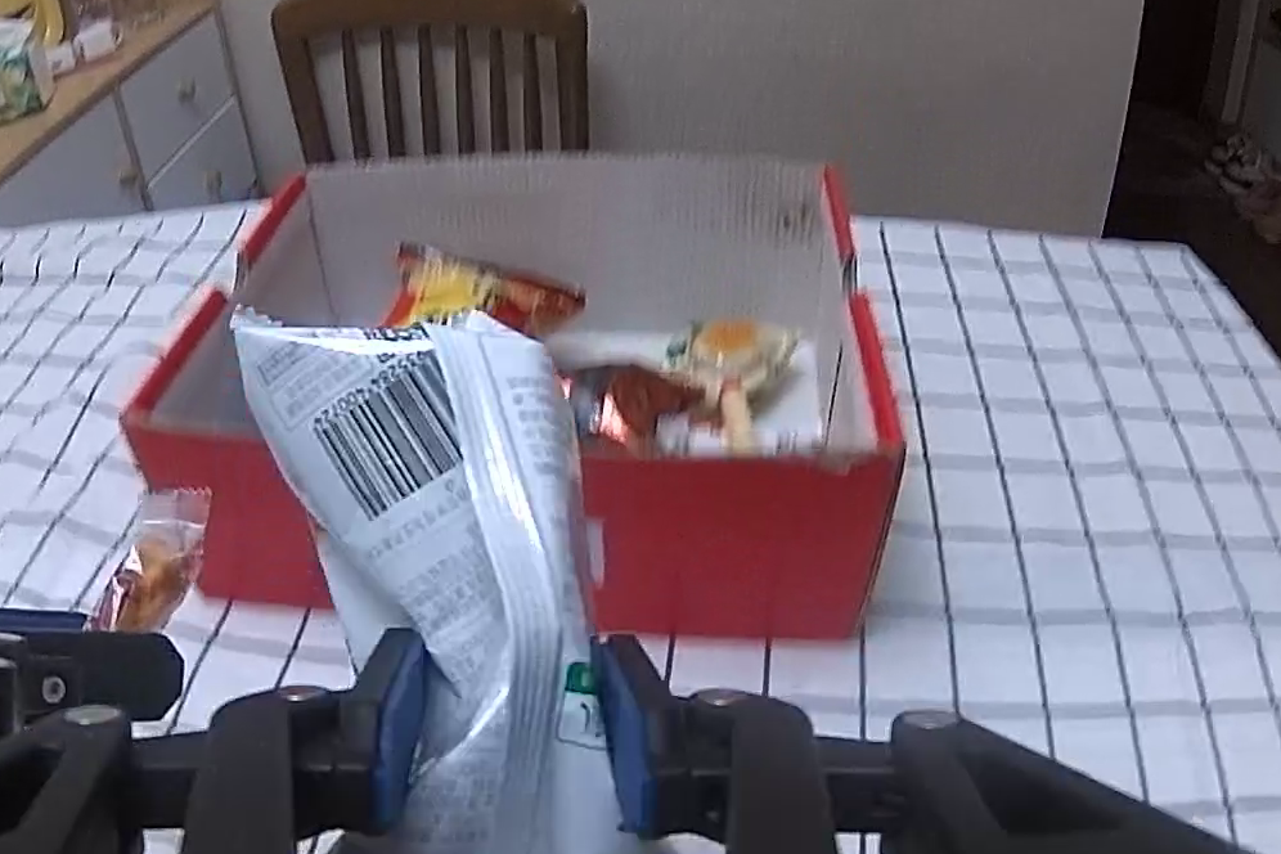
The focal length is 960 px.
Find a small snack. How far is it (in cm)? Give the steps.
Pixel: (458, 282)
Opposite edges: (402, 285), (577, 312)
Span in the image = sqrt((577 - 402)^2 + (312 - 285)^2) = 177 px
Real span ≈ 9.1 cm
Distance from the camera = focal length * real span / span in the image = 960 * 9.1 / 177 = 49.4 cm
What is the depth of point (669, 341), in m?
0.513
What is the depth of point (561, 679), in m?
0.125
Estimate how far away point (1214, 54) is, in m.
2.283
